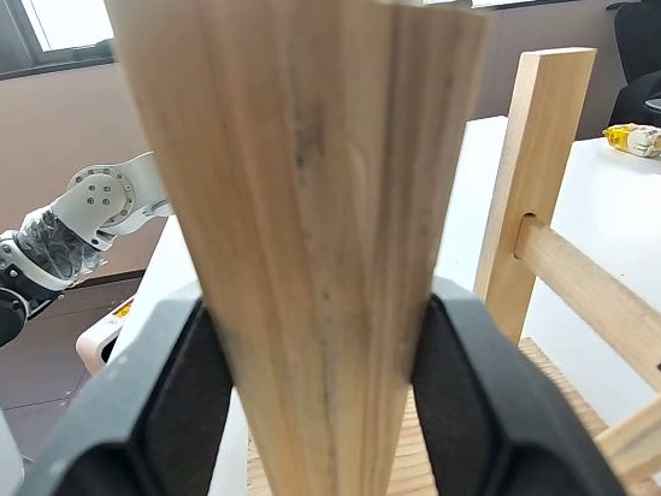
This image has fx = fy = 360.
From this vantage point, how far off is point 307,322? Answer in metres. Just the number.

0.07

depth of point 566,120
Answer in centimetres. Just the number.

22

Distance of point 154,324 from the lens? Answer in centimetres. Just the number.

7

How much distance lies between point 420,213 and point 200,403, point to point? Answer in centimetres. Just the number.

6

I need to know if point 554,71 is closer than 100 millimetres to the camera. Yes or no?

No

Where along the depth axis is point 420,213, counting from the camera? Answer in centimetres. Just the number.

6

